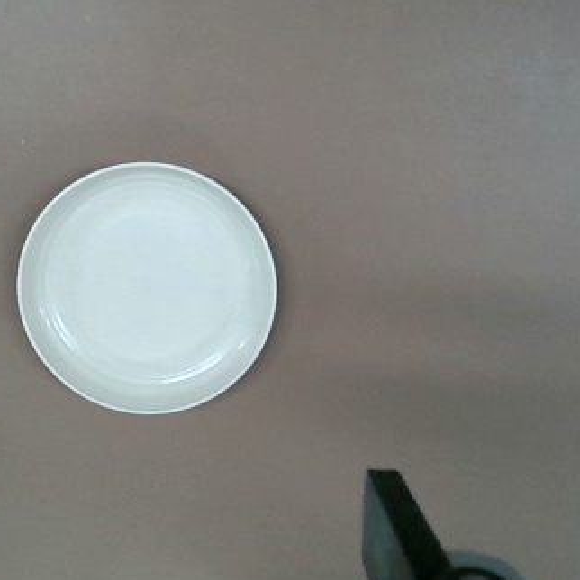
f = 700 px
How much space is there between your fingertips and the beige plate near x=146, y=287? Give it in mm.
about 392 mm
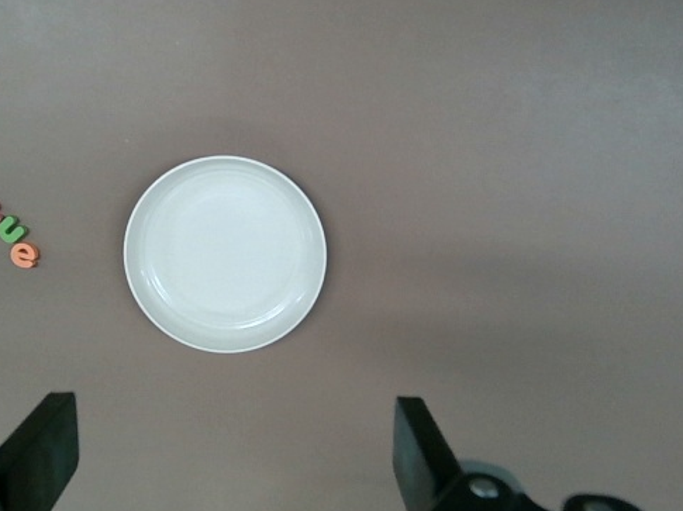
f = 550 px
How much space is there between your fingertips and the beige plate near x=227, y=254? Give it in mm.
about 392 mm
